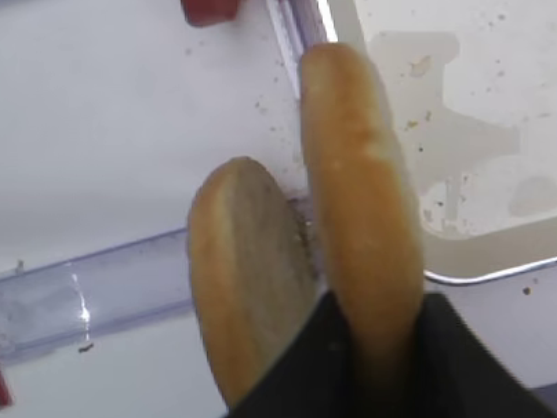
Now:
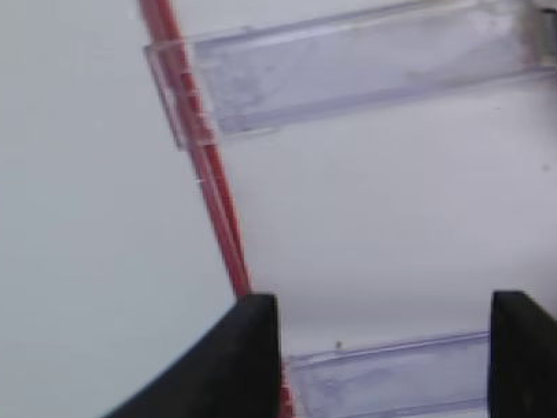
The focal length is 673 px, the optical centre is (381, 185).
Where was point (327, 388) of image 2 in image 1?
[14, 311]
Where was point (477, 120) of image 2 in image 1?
[113, 8]
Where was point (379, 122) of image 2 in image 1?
[21, 17]
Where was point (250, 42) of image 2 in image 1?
out of view
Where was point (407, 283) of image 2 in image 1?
[76, 185]
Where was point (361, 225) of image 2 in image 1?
[21, 126]
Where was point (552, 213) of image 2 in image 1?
[202, 97]
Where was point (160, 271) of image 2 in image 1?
out of view
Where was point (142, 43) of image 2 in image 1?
out of view
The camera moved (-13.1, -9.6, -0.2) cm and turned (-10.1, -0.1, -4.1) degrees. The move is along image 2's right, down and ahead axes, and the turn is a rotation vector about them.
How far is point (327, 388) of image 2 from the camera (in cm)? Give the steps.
In image 1: (14, 311)
Lens distortion: small
Without the rotation = (14, 311) rotated by (10.1, 0.1, 4.1) degrees = (17, 165)
Parallax in x = 17 - 327 = -310 px
Pixels from centre = 17 - 381 = -364 px
Depth = (focal length × move right - pixels from centre × move ahead) / parallax = (673 × (-13.1) - (-364) × (-0.2)) / (-310) = (-8816.3 - 72.8) / (-310) = -8889.1 / (-310) = 28.7 cm
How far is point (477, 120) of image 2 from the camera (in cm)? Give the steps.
In image 1: (113, 8)
Lens distortion: small
Without the rotation = (113, 8) rotated by (10.1, 0.1, 4.1) degrees = (115, -147)
Parallax in x = 115 - 477 = -362 px
Pixels from centre = 115 - 381 = -266 px
Depth = (focal length × move right - pixels from centre × move ahead) / parallax = (673 × (-13.1) - (-266) × (-0.2)) / (-362) = (-8816.3 - 53.2) / (-362) = -8869.5 / (-362) = 24.5 cm
